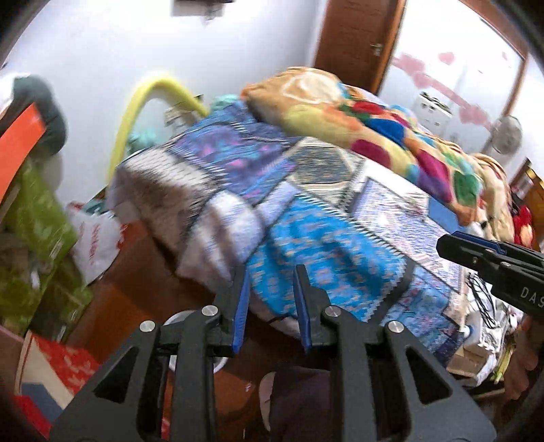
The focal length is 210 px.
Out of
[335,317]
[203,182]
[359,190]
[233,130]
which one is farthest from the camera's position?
[233,130]

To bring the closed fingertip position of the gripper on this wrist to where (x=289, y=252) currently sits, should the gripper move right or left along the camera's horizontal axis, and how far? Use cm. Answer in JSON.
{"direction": "right", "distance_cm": 2.7}

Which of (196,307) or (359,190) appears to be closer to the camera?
(359,190)

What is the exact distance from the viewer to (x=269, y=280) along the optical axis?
34.8 centimetres

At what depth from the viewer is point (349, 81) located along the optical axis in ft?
7.237

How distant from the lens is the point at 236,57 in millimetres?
1216

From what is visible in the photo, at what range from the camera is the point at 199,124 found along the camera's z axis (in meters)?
0.520

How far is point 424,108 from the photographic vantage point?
4.209 feet

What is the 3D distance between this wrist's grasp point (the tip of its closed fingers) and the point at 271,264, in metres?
0.222

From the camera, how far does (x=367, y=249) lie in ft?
1.136

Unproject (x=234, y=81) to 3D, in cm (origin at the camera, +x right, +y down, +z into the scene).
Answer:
(-30.0, -109.6, 138.4)

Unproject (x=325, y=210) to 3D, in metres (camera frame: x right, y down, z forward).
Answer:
(0.101, -0.017, 0.391)

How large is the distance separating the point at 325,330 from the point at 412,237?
0.419 m

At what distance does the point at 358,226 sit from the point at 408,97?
2095 mm

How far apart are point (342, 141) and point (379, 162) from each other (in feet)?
0.429

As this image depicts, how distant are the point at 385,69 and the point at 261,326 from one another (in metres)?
2.375

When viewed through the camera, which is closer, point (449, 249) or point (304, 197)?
point (449, 249)

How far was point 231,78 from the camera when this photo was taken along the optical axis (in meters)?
1.320

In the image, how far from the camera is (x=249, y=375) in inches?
21.41

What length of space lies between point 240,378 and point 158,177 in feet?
2.099

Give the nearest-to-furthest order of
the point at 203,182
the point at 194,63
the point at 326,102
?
the point at 203,182, the point at 326,102, the point at 194,63

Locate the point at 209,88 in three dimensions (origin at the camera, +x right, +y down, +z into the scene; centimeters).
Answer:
(-43.3, -90.3, 119.6)

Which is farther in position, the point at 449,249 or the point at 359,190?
the point at 359,190

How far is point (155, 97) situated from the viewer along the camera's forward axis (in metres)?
0.840

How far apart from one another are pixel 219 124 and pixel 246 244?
1.180ft

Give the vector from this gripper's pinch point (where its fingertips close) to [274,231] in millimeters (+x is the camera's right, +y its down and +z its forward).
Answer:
(4, -15, 218)

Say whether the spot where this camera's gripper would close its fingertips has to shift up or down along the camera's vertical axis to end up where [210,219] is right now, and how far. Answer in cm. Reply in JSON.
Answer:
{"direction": "up", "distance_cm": 3.4}
